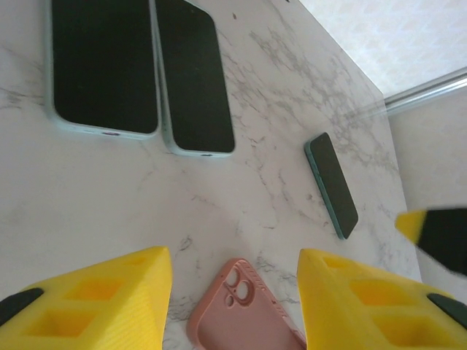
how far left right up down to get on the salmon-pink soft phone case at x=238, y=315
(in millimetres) right: 3 and down: 143
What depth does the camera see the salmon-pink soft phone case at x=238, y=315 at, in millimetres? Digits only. 233
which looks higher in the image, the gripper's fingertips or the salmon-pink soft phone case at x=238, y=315 the gripper's fingertips
